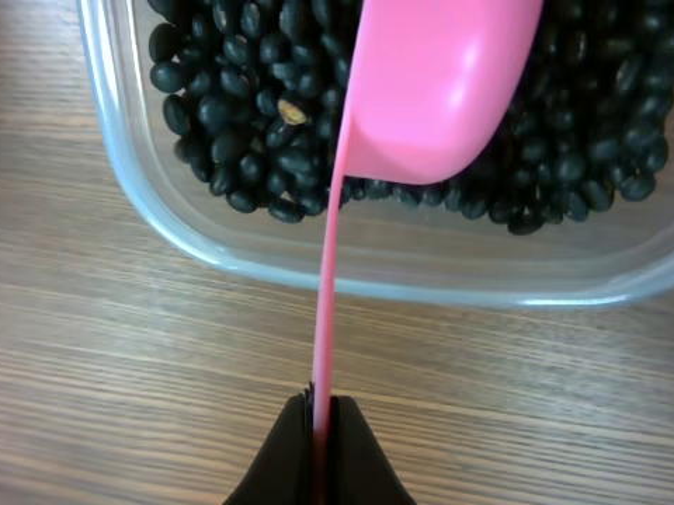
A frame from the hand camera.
**Question:** By what amount is the point at (77, 387) deeper than the point at (80, 80), in millimeters? Return JSON.
**Answer:** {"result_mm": 78}

**Question:** By what amount is the point at (169, 428) deeper than the point at (535, 108), in millimeters? Return JSON.
**Answer:** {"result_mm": 131}

**Question:** By what amount is the point at (503, 171) deeper than the point at (594, 306), in millimeters? Return JSON.
**Answer:** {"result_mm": 26}

**Question:** From where this photo was taken, how far away is the point at (315, 253), in millimeters? Return JSON.
**Answer:** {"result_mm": 130}

